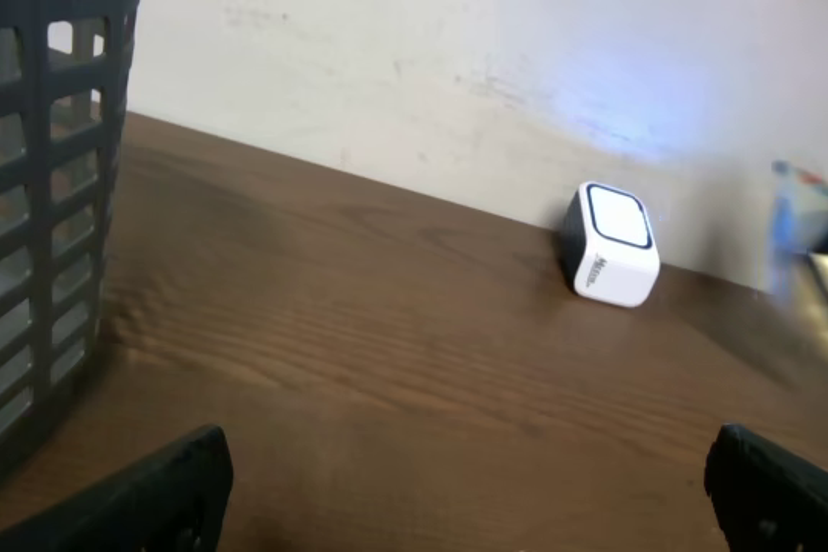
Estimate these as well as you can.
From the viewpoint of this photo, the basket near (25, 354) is 18.9 cm away.
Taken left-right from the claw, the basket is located 16.9 cm left.
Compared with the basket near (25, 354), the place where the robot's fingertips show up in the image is lower.
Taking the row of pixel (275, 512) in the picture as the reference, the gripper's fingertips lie above it.
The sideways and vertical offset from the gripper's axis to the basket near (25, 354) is 16.9 cm left and 3.8 cm down.
